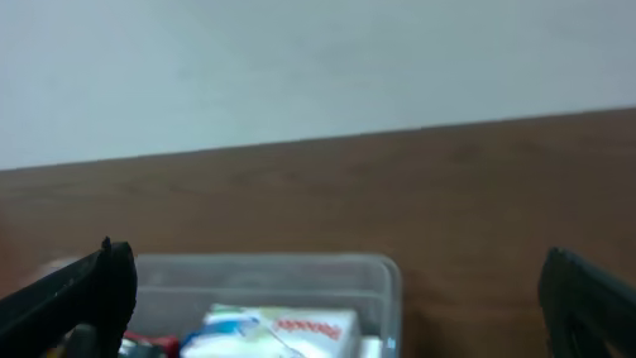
Query: How far into the scene is the white packet at (x=278, y=328), counting from the camera in centimetres?
Result: 29.7
Query: hmm, the white packet at (x=278, y=328)... left of my hand or right?
Result: left
Query: Could you work out how far sideways the hand has to go to line up with the container at (x=334, y=301) in centimetres? Positive means right.
Result: -0.3
